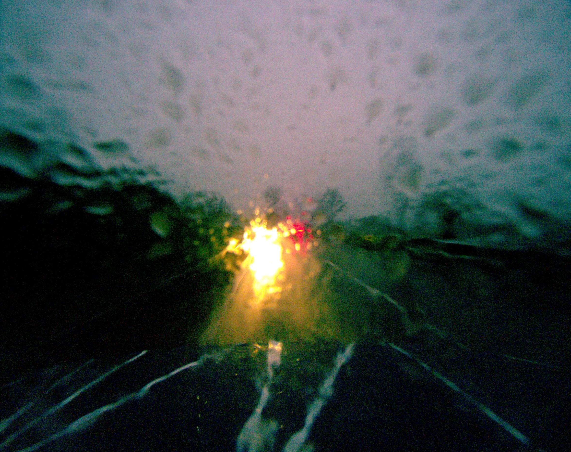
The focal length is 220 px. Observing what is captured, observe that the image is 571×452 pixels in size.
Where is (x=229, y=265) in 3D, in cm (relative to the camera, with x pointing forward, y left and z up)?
(1030, 262, -187)

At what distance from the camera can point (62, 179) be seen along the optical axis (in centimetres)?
1199

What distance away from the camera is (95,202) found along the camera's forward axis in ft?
34.4

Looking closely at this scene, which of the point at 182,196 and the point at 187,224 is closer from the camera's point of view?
the point at 187,224

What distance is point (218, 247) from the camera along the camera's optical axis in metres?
19.4

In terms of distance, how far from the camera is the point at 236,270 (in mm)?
9249

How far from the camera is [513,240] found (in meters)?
19.7

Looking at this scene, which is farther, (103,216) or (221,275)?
(103,216)

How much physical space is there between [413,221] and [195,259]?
1210cm

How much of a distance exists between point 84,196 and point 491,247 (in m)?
27.8

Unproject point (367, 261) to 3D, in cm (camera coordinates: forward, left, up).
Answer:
(968, -351, -154)

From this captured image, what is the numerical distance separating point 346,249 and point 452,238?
18117 mm

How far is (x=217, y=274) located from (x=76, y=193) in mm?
7944

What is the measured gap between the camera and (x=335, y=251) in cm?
1346

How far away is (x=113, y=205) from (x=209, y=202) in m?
53.6

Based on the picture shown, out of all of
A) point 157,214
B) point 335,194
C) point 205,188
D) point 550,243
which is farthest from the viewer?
point 205,188

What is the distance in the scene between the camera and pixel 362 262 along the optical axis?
967 cm

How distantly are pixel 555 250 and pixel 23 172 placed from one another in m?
31.4

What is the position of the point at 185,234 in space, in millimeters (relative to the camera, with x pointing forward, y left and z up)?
(16487, 7487, -661)

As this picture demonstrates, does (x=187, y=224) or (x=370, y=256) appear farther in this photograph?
(x=187, y=224)

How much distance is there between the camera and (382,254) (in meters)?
12.3

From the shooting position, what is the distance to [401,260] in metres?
10.0

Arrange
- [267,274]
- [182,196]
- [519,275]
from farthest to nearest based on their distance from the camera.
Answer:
[182,196], [519,275], [267,274]
